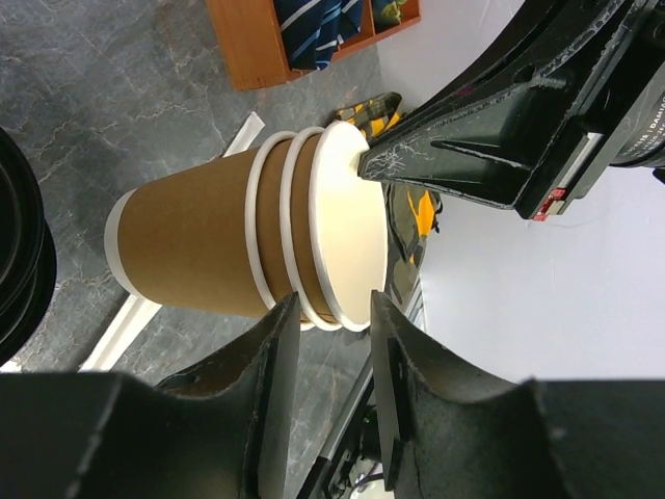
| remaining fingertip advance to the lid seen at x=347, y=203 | 6.1 cm. |
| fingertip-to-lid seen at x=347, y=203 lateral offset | Right: 0.6 cm. |
